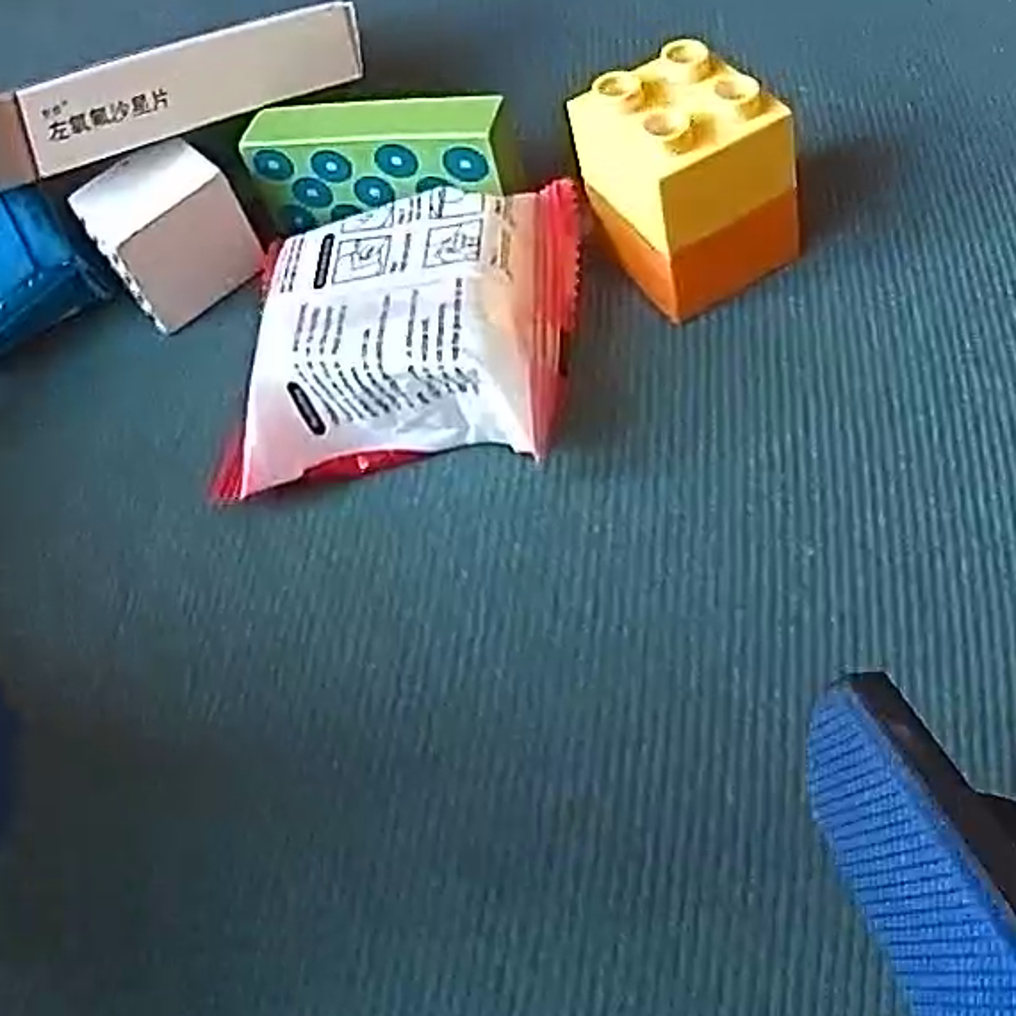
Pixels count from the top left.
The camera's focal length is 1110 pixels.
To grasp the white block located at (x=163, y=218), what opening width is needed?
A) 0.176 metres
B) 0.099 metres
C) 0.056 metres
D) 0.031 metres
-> D
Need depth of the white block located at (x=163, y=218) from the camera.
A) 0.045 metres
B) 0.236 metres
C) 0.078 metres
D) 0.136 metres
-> B
